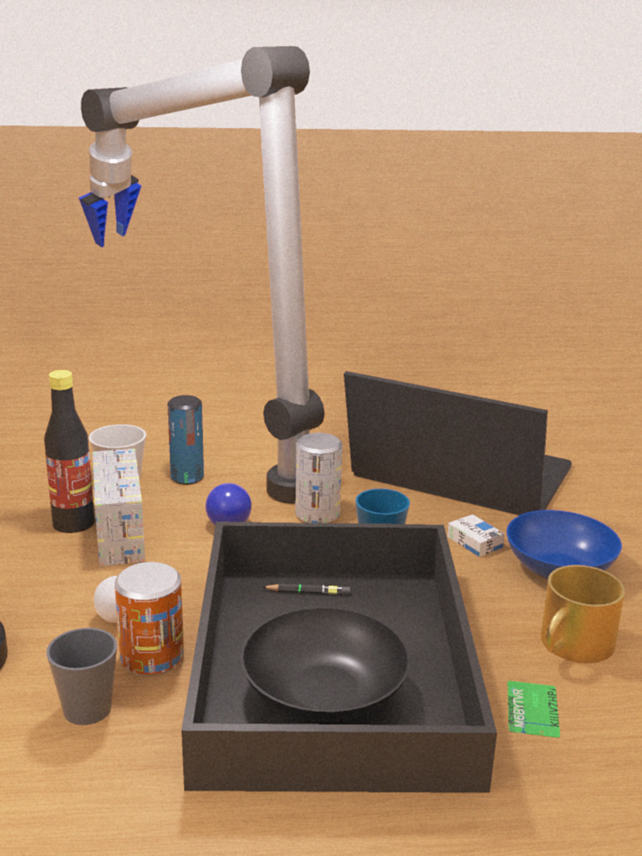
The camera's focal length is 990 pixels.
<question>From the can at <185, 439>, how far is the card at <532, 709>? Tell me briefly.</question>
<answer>Approximately 0.68 m.</answer>
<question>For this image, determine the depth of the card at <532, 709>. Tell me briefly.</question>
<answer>1.09 m or so.</answer>
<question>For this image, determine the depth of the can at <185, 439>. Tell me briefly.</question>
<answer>1.53 m, roughly.</answer>
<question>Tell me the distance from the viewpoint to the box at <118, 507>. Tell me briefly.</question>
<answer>About 1.31 m.</answer>
